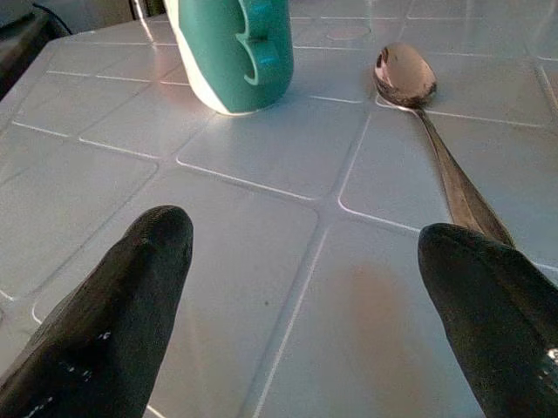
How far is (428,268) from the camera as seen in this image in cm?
9.3

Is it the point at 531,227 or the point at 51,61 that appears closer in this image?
the point at 531,227

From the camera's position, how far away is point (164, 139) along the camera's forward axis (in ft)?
0.80

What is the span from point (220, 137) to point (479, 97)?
17.0 cm

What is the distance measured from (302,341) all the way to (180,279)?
50mm

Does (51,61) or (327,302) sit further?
(51,61)

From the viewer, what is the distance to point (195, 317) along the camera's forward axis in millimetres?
131

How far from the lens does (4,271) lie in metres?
0.16

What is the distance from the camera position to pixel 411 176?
0.17 meters

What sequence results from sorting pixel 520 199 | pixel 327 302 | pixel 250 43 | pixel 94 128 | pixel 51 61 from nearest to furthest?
pixel 327 302, pixel 520 199, pixel 250 43, pixel 94 128, pixel 51 61

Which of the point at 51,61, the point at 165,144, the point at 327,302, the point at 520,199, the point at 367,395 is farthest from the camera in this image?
the point at 51,61

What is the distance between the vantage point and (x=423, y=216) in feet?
0.50

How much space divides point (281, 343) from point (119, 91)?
0.31m

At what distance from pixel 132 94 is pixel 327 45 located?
0.633 feet

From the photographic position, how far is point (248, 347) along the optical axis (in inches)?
4.67

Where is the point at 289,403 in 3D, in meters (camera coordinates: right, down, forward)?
(0.003, 0.059, 0.104)

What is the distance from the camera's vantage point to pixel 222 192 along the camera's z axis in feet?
0.61

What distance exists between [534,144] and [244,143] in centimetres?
15.9

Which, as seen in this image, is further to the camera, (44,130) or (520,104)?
(44,130)

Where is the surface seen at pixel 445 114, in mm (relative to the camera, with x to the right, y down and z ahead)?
(101, -57, 212)

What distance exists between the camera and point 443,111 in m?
0.21

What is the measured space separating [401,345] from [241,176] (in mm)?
120

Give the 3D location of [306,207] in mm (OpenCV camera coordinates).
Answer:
(12, 0, 167)
